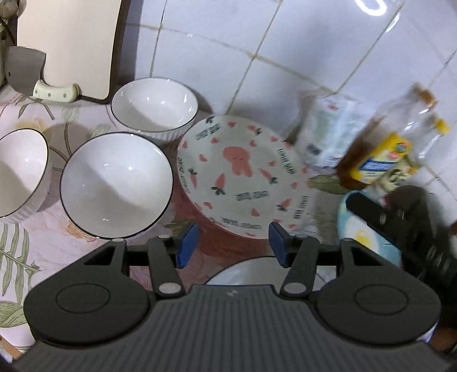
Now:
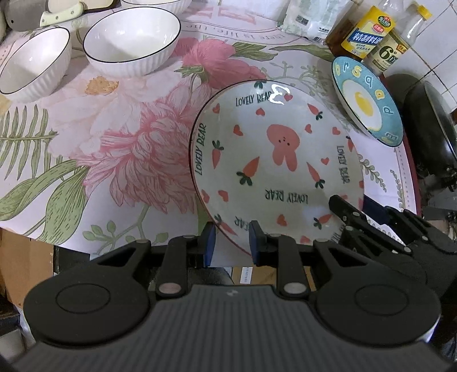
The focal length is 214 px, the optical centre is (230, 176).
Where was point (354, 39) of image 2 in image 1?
[365, 168]
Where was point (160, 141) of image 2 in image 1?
hidden
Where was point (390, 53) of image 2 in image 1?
[400, 177]
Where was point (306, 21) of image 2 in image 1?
[319, 150]
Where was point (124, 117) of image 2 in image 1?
hidden
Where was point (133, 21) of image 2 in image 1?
[124, 152]
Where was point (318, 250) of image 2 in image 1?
on the gripper
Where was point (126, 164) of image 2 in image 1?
hidden
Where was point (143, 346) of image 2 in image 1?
on the gripper
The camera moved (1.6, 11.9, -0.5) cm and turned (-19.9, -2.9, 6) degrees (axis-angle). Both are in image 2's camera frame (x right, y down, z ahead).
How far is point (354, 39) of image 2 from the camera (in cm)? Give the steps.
Match in image 1: (365, 168)
Lens distortion: too large to triangulate
Depth ≈ 31.1 cm
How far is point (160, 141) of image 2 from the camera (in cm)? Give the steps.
Match in image 1: hidden, so can't triangulate
Depth ≈ 22.0 cm
